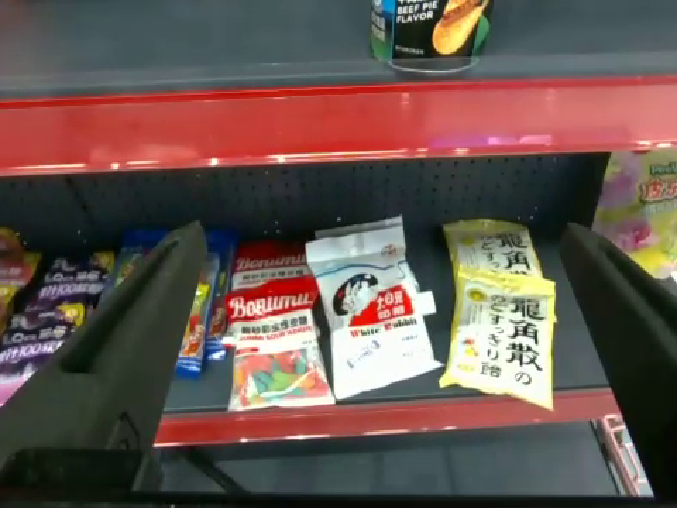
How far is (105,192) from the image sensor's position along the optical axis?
68.8cm

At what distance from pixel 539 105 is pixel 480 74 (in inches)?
1.52

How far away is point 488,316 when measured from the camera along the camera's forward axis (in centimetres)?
61.8

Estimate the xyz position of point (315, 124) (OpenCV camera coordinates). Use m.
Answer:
(-0.012, -0.071, 0.256)

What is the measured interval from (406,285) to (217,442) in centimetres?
31.5

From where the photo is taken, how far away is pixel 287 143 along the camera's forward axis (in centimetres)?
25.9

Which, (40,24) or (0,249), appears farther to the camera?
(0,249)

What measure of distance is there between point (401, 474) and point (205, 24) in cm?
84.0

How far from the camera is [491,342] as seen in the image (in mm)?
592

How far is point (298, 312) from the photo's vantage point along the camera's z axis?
23.70 inches

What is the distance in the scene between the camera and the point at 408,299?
617mm

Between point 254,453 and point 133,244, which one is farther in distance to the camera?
point 254,453

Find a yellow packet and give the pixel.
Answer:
[502,311]

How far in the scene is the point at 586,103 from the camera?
0.259 meters

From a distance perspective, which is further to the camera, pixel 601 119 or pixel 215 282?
pixel 215 282

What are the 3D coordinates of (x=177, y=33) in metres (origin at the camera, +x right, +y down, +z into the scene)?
(-0.106, -0.145, 0.305)

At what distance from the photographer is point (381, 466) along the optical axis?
0.896m

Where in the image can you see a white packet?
(368, 311)

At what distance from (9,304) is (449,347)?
2.034ft
